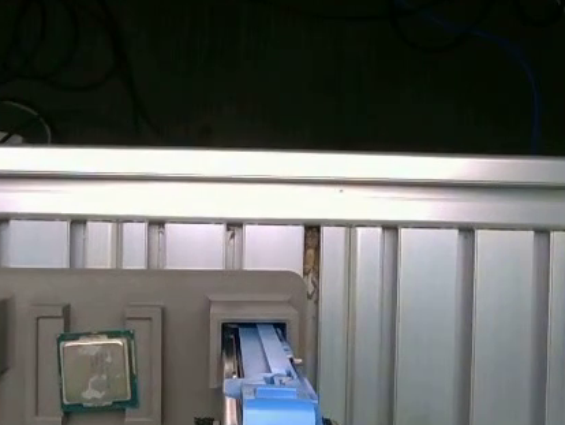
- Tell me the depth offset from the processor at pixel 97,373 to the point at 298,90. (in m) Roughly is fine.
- ~0.87 meters.
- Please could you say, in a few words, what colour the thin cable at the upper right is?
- It is blue.
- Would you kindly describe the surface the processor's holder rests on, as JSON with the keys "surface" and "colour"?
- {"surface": "grooved panel", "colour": "silver"}
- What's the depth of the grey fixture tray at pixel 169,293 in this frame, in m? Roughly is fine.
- ~0.26 meters.
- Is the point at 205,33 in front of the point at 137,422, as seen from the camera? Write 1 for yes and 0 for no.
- 0
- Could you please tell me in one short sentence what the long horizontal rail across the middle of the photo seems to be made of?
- It seems to be made of bare metal, probably aluminium.
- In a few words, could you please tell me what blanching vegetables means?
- Boiling briefly, then cooling quickly
